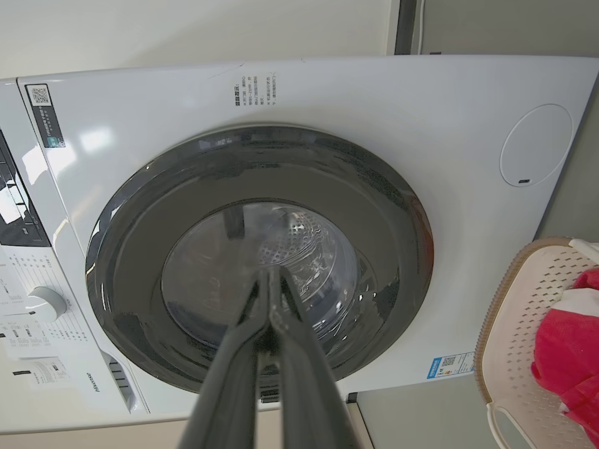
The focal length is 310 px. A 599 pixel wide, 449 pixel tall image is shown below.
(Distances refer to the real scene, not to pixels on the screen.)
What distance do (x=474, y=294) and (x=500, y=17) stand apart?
39.9cm

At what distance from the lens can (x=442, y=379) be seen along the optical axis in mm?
596

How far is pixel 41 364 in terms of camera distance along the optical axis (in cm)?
87.7

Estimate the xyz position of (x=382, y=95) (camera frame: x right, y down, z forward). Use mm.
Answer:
(85, -132, 318)

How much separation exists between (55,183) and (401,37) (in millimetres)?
595

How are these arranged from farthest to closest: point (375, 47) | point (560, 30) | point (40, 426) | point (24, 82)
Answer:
1. point (40, 426)
2. point (375, 47)
3. point (560, 30)
4. point (24, 82)

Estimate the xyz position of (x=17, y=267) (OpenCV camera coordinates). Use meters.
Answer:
(-0.391, 0.061, 0.372)

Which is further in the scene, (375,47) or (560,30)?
(375,47)

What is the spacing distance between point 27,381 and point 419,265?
4.333 feet

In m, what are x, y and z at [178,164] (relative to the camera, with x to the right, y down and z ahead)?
(-0.118, -0.059, 0.284)

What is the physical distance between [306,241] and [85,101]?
0.999ft

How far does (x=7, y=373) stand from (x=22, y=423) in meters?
0.34

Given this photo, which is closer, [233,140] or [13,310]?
[233,140]

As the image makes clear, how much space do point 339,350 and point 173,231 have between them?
32.2 centimetres

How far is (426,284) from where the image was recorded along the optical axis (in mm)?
401

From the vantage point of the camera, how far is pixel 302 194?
325 mm

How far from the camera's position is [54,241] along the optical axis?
349 millimetres

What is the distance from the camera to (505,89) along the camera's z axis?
33.5 centimetres

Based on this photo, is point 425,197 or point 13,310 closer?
point 425,197

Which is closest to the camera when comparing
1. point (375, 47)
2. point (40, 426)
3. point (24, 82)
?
point (24, 82)

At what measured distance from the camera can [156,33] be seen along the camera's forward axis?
522 millimetres

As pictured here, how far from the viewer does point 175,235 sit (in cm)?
34.2

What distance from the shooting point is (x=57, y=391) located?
964 millimetres
